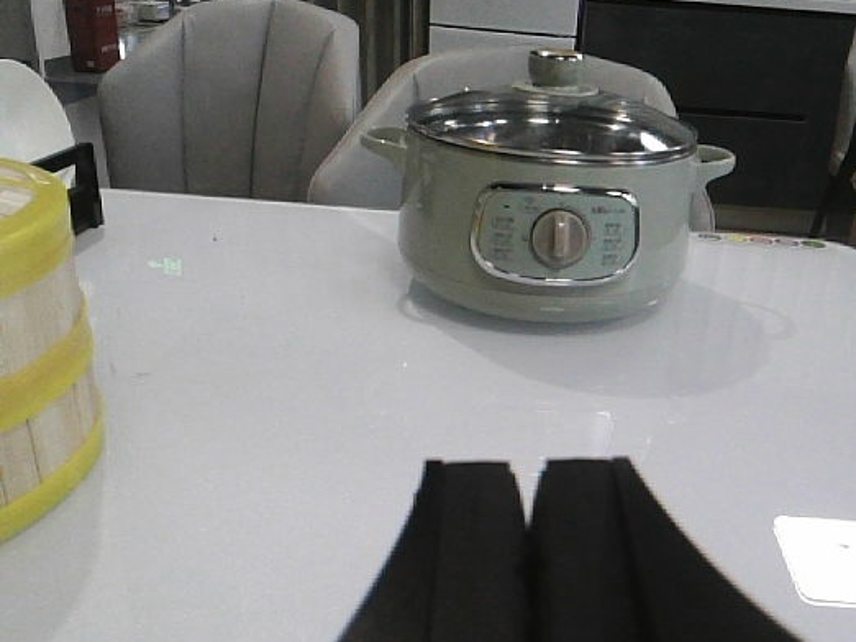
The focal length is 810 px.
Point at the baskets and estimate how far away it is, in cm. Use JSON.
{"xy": [41, 353], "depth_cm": 38.0}
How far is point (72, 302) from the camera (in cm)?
41.0
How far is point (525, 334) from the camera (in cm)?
61.9
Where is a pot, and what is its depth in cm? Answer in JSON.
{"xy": [551, 206], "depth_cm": 56.0}
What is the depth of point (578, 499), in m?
0.108
